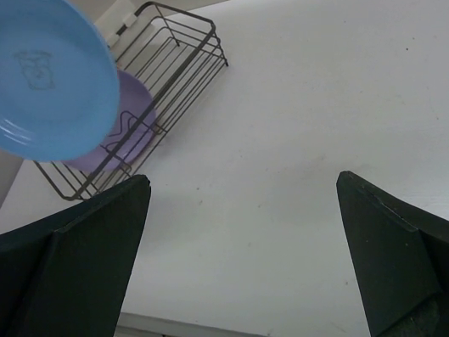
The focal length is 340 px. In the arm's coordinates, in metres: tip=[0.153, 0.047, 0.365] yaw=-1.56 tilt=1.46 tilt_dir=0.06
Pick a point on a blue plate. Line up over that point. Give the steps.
Blue plate: at (50, 81)
Going straight down, the gripper lands at: (356, 291)
Error right in the picture: about -0.267 m
Error up in the picture: about 0.194 m
Picture right, in the arm's axes = (cos(yaw), sin(yaw)) = (cos(-1.56), sin(-1.56)) = (0.011, -1.000)
Picture up, in the arm's axes = (-sin(yaw), cos(yaw)) = (1.000, 0.011)
Move = error right * picture right + error up * picture up = -0.267 * (0.011, -1.000) + 0.194 * (1.000, 0.011) = (0.191, 0.269) m
New position = tip + move = (0.153, 0.047) + (0.191, 0.269) = (0.344, 0.316) m
Length of the move = sqrt(0.191^2 + 0.269^2) = 0.330 m
Lined up already (within 0.02 m)? 0.330 >= 0.02, so no
